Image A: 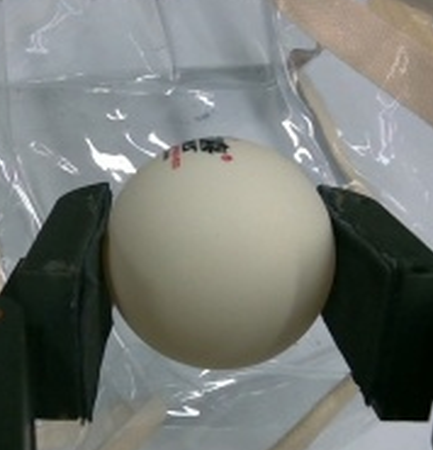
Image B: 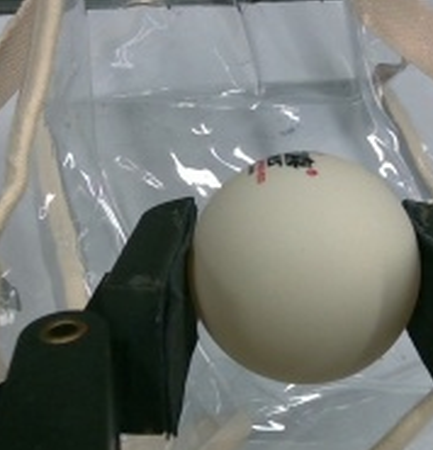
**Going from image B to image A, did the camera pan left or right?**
right

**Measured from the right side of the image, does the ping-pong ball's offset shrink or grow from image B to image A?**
grow

